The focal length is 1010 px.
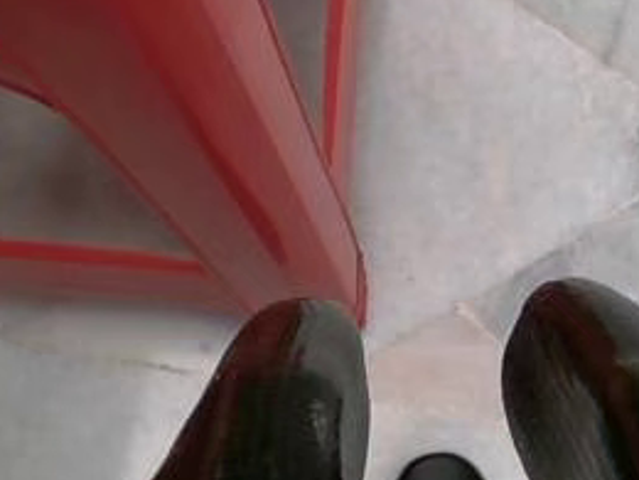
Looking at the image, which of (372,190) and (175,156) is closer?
(175,156)

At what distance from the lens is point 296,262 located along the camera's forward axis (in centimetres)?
50.9

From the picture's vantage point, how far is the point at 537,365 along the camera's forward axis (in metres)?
0.089

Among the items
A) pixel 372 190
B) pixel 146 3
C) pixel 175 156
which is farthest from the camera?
pixel 372 190

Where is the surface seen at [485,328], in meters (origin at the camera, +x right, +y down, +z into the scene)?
(0.113, 0.061, 0.675)

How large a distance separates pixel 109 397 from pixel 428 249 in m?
0.242

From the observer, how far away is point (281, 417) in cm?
7.2

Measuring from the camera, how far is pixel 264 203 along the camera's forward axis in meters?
0.437

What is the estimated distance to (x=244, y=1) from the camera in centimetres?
34.6

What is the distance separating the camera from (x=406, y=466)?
65.7 cm

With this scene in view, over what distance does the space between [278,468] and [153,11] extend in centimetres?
24.2

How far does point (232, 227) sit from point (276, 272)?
6.9 centimetres

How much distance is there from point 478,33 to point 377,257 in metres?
0.184

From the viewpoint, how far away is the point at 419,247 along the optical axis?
0.693 m

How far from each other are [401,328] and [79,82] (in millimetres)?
397

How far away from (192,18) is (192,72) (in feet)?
0.084

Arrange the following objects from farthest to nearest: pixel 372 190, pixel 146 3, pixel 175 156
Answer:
pixel 372 190
pixel 175 156
pixel 146 3

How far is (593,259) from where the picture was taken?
0.681m

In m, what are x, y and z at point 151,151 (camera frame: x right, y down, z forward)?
(-0.062, -0.033, 0.378)

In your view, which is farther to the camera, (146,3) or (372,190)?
(372,190)

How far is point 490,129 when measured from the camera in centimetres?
71.1

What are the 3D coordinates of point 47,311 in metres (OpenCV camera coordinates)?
(-0.190, 0.051, 0.711)
